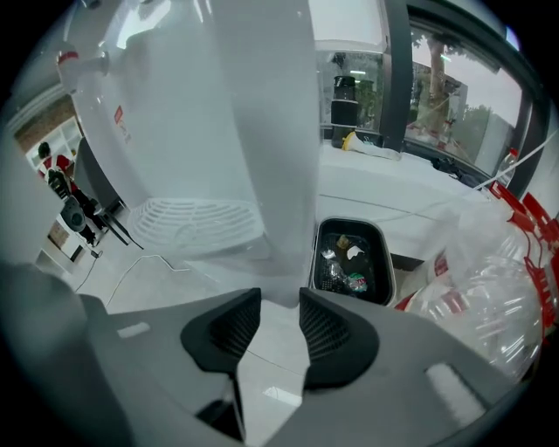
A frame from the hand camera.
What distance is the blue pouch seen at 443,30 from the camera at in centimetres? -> blue pouch not visible
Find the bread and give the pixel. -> bread not visible
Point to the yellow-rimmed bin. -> no yellow-rimmed bin in this image
